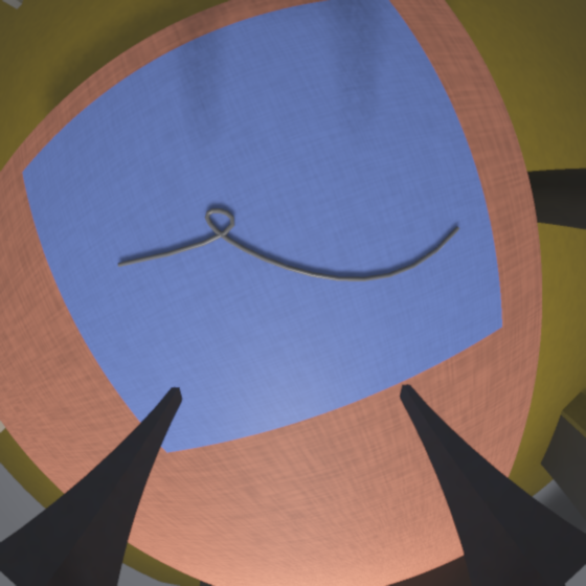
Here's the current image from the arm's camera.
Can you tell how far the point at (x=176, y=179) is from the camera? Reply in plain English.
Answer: Somewhere near 17.1 centimetres.
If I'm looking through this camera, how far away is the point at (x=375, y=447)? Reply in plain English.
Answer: Roughly 25.4 centimetres from the viewpoint.
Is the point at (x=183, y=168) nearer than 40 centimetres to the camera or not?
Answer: Yes
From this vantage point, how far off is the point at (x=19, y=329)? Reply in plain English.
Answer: 19.9 centimetres or so.
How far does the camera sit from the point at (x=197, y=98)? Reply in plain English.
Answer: The depth is 15.4 centimetres.
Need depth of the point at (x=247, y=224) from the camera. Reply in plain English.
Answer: About 18.4 centimetres from the camera.
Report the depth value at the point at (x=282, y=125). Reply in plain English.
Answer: About 16.4 centimetres from the camera.
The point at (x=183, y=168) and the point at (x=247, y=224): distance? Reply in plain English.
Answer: Best guess: 6.5 centimetres.
